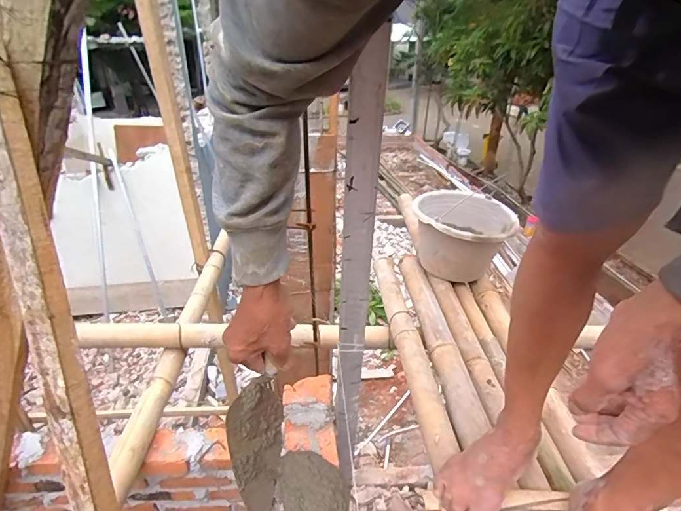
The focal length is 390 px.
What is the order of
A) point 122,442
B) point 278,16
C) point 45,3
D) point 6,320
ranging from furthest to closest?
1. point 122,442
2. point 6,320
3. point 45,3
4. point 278,16

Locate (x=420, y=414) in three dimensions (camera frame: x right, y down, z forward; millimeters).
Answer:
(159, 320, 784)

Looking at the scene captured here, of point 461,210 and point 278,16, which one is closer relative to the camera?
point 278,16

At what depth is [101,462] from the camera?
44.0 cm

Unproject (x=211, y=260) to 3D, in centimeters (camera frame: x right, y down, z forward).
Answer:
(-49.9, 1.9, 146.2)

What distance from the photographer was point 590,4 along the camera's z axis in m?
0.43

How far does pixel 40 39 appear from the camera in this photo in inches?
14.07

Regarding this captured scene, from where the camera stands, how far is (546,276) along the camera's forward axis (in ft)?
1.72

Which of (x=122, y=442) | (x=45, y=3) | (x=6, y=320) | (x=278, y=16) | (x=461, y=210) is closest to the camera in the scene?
(x=278, y=16)

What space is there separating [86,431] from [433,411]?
0.60 meters

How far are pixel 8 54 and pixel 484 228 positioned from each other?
1143 millimetres

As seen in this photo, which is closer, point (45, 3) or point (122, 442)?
point (45, 3)

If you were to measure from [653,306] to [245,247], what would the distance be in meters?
0.39

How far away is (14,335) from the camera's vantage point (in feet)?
1.80

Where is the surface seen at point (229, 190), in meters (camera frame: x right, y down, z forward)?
(-0.116, -0.068, 0.395)

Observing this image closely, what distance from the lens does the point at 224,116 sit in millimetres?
349

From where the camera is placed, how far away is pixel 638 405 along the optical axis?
0.36 m

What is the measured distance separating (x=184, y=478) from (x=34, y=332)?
62.2cm

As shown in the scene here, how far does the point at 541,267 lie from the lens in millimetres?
531

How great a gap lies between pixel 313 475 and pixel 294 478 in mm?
27

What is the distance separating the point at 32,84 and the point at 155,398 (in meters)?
0.74

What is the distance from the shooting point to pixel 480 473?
2.021 feet

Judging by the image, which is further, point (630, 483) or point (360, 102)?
point (630, 483)
